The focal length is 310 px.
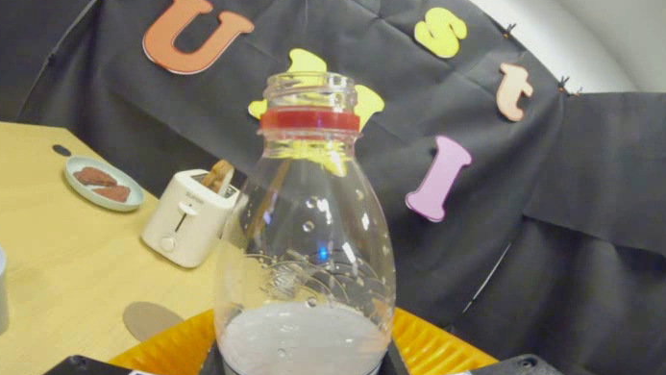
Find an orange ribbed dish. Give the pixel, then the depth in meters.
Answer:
(437, 353), 0.091 meters

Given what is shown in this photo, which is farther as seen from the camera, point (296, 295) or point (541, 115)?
point (541, 115)

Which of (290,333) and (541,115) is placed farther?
(541,115)

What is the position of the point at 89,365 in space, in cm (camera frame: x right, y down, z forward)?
(-6.8, 6.1, 5.5)

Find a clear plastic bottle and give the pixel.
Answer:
(306, 276)

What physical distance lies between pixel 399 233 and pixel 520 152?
24.41 inches

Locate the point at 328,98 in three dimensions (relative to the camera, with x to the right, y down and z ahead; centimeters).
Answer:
(-0.1, -3.0, 9.0)

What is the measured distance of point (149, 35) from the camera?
2.513ft

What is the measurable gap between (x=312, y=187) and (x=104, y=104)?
99.0cm

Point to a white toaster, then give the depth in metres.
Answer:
(189, 216), 0.505 metres

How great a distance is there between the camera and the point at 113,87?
2.449ft

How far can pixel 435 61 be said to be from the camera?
985 millimetres

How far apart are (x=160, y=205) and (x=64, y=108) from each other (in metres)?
0.670

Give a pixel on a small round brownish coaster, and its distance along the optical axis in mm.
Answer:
(150, 319), 339 mm

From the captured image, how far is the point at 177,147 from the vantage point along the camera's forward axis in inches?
31.71

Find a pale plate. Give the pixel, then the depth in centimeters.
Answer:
(103,183), 59.8 centimeters

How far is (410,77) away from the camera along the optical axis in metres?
0.965

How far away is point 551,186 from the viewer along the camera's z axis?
3.337 feet

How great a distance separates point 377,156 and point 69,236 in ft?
2.672

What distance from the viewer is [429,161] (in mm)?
972

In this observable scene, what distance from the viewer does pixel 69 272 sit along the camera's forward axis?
0.995 feet

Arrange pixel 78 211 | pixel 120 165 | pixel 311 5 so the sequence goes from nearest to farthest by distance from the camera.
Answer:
pixel 78 211, pixel 120 165, pixel 311 5
